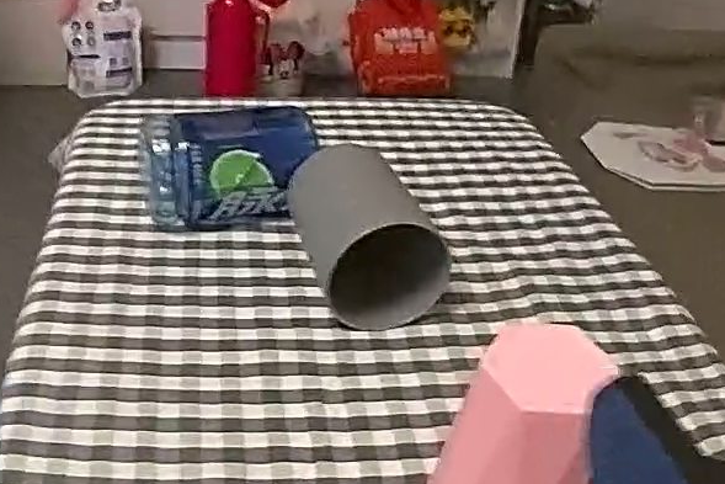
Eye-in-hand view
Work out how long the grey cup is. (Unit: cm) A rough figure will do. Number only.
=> 11
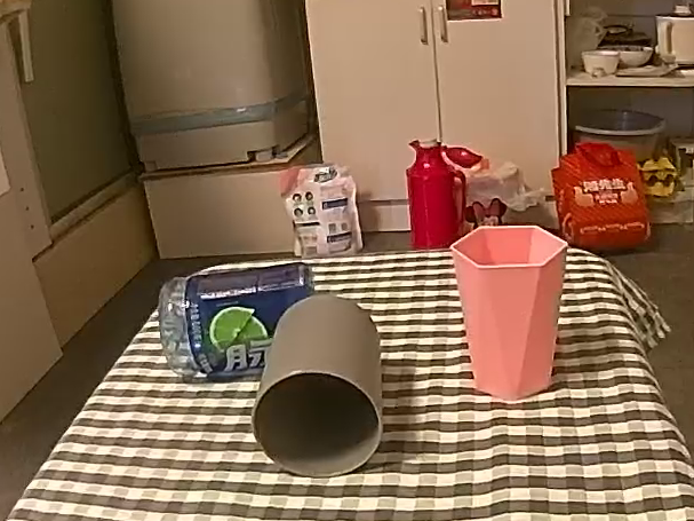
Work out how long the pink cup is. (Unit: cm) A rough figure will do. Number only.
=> 11
